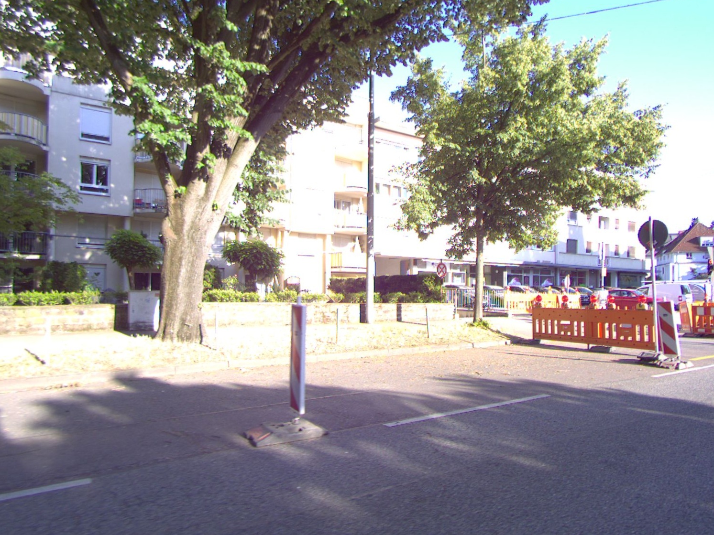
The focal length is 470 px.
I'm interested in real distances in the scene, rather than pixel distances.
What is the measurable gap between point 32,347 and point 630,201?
53.3 feet

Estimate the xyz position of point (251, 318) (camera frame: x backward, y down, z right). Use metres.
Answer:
(-14.42, 1.53, -3.27)

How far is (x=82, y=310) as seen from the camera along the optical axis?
11.8 m

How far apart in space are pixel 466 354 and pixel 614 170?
6.96 metres

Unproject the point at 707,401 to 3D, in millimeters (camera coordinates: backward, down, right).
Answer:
(-6462, 1717, 4664)

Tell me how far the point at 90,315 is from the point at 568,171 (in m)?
13.7

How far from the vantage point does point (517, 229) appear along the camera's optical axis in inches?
706

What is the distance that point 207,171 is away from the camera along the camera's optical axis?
10.0 m

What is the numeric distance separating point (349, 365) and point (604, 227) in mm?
51159

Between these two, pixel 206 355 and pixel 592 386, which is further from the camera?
pixel 206 355

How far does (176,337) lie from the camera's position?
32.6 ft

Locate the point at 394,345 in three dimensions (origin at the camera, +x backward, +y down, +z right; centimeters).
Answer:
(-1169, 187, 92)

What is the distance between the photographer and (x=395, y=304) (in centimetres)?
1784

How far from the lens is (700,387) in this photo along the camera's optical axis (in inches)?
293

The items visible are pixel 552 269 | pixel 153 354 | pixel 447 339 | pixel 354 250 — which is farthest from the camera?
pixel 552 269

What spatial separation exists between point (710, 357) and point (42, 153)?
1103 inches

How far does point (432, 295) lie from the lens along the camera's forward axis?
20.3m

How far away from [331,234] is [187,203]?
2325cm

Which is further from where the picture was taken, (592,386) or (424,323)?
(424,323)

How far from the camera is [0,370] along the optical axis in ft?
24.4

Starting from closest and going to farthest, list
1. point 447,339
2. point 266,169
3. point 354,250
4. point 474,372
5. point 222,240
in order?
point 474,372 → point 266,169 → point 447,339 → point 222,240 → point 354,250

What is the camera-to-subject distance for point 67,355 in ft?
28.6

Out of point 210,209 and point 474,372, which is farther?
point 210,209
